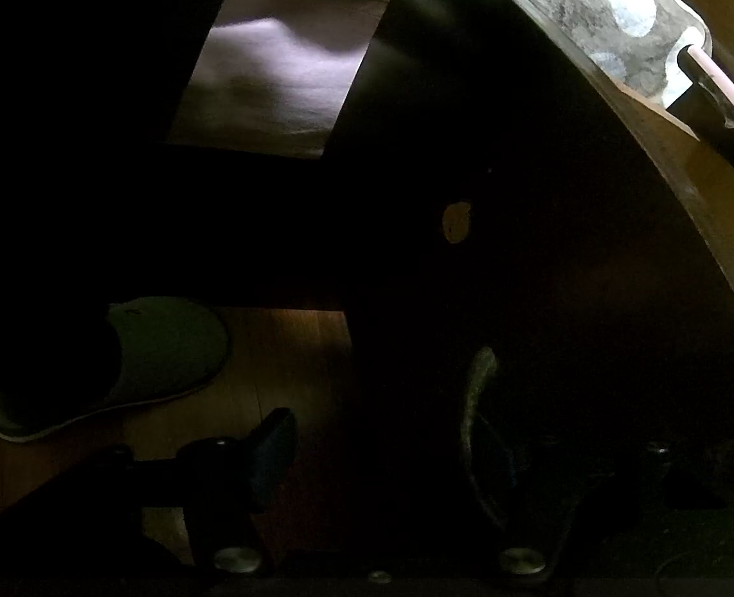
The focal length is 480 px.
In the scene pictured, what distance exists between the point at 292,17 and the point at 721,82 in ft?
1.039

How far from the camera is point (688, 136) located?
28.9cm

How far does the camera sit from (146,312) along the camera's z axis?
35.7 centimetres

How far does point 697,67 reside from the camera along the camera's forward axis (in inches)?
10.88

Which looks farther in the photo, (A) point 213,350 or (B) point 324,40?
(A) point 213,350

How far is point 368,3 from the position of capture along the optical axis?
259 millimetres

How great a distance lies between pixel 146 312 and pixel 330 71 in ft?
0.763

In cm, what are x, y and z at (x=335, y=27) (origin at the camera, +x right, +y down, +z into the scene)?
(-2.1, -17.0, 26.5)

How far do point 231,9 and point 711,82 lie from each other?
1.126 ft

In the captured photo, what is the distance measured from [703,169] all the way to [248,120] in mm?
346

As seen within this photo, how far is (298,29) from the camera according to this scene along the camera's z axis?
260 mm

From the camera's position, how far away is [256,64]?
26.9 centimetres

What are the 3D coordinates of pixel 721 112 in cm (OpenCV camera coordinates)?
(26.5, -14.4, 26.7)

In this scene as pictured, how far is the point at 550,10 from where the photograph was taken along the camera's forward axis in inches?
12.10

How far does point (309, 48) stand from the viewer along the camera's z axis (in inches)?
10.67

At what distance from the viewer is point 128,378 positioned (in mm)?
328

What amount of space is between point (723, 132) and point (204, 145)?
1.250ft

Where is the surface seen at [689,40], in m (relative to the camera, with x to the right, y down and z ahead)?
(0.341, -0.281, 0.368)
